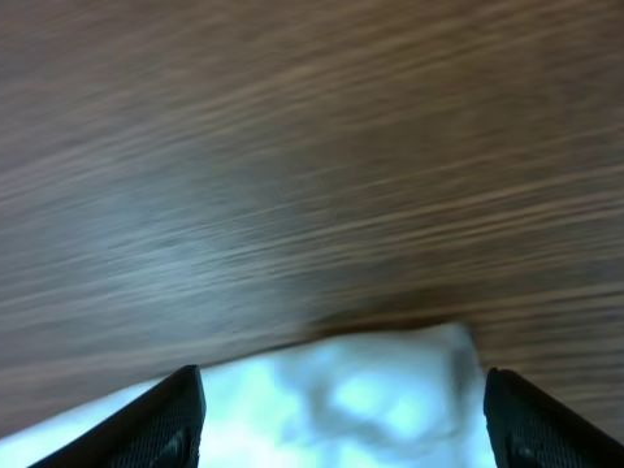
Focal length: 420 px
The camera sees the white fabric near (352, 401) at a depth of 11.5 centimeters.
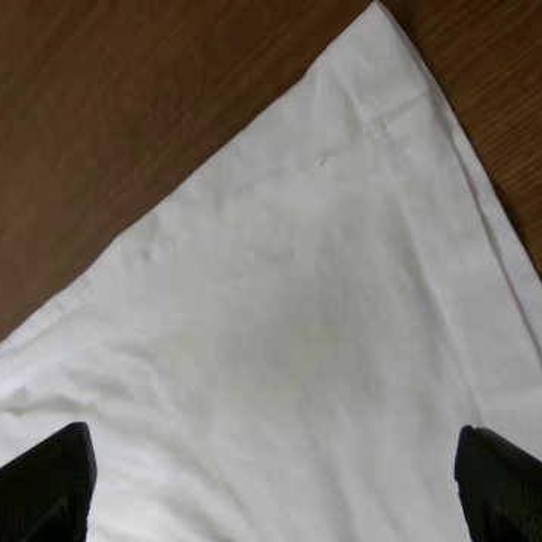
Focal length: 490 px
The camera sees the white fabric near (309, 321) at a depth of 20.7 centimeters.
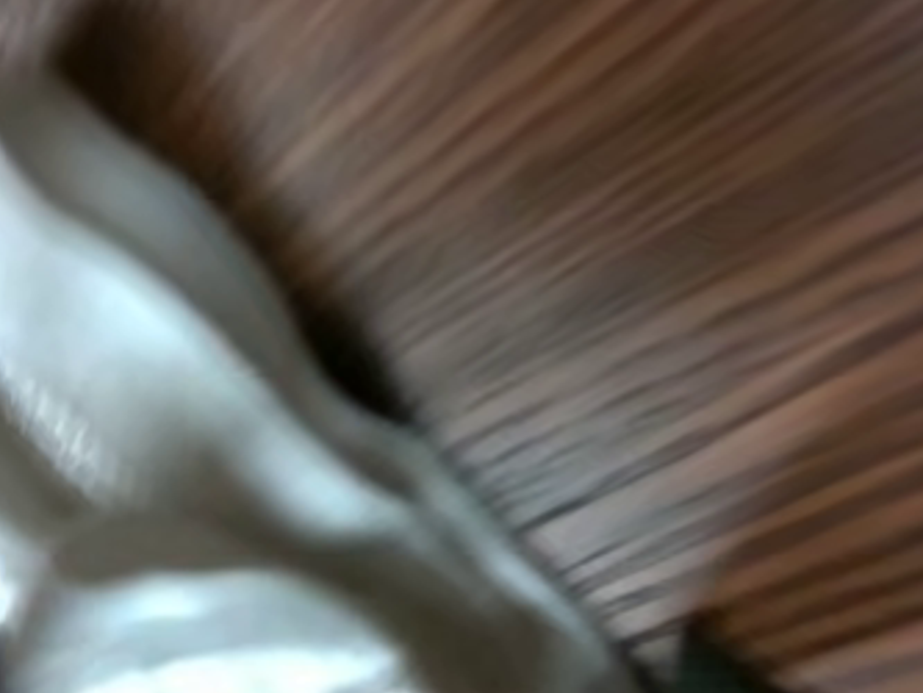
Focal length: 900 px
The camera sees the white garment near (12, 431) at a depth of 8.1 centimeters.
